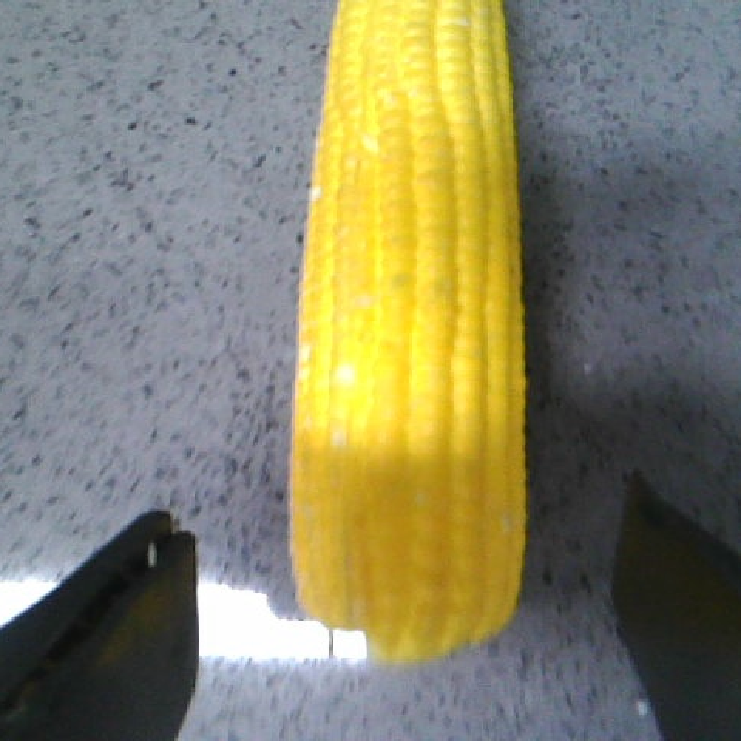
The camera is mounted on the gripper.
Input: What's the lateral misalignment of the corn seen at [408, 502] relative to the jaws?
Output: right by 0.1 cm
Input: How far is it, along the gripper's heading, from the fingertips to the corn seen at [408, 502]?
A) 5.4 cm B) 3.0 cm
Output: B
